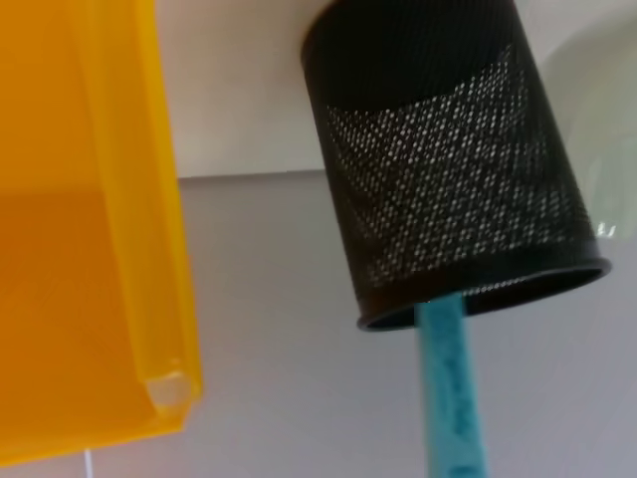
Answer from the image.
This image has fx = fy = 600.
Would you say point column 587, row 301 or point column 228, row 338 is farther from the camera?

point column 587, row 301

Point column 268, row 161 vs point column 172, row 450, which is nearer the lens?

point column 172, row 450

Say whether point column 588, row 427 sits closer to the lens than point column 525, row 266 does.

no

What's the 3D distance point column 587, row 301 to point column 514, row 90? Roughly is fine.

around 21 centimeters

